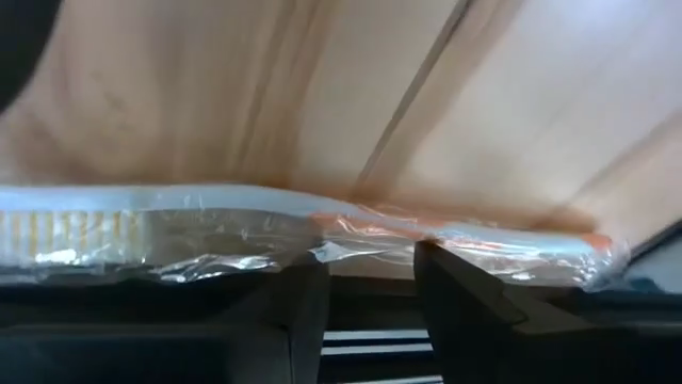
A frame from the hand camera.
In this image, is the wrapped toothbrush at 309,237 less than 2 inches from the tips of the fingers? Yes
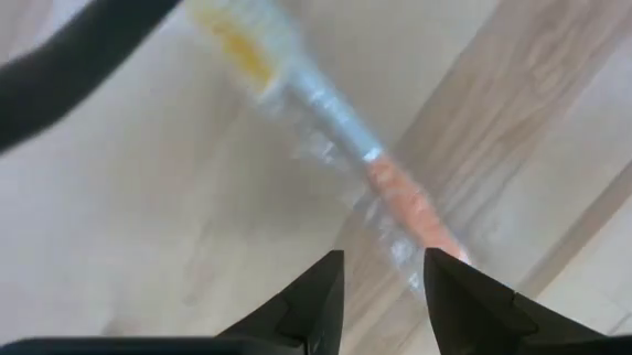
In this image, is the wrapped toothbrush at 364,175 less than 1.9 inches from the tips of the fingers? Yes
